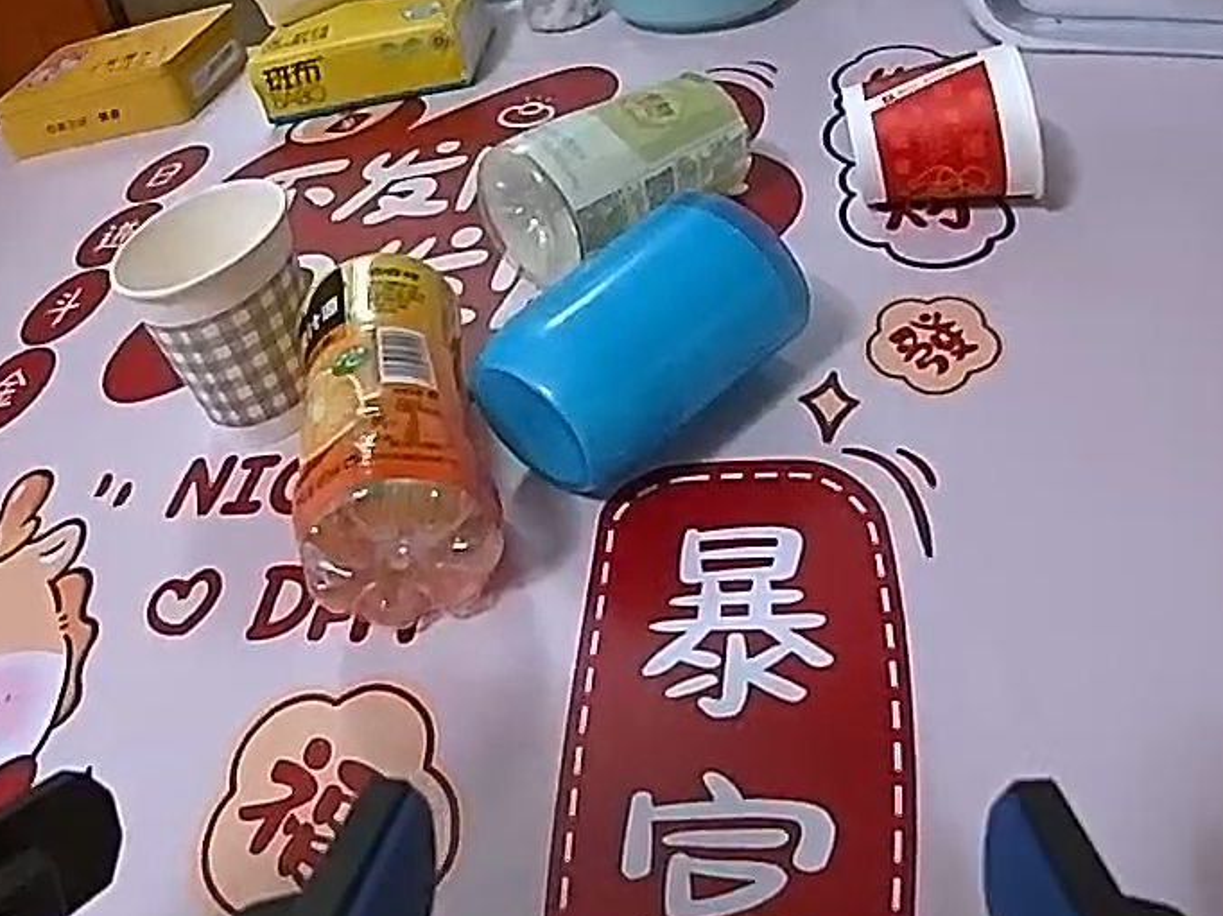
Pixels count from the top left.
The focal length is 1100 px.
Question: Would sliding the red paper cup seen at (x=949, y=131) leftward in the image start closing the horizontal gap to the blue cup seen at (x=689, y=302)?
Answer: Yes

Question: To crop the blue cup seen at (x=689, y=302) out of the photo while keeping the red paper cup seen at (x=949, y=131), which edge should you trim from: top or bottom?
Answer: Bottom

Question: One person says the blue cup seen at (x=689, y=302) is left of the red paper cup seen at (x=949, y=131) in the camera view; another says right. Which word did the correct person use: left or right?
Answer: Left

